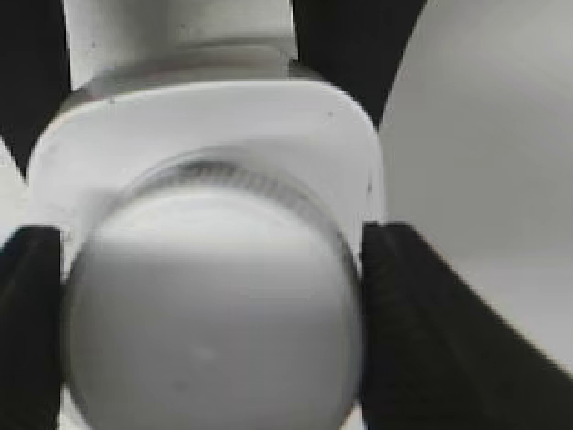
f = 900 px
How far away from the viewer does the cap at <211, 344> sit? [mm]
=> around 106mm
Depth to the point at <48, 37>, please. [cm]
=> around 14.8cm
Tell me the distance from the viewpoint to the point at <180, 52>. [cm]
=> around 24.1cm
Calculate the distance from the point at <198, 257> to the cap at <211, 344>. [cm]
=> around 1.0cm
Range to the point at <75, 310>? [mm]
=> around 107mm
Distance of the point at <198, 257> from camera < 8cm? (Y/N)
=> N
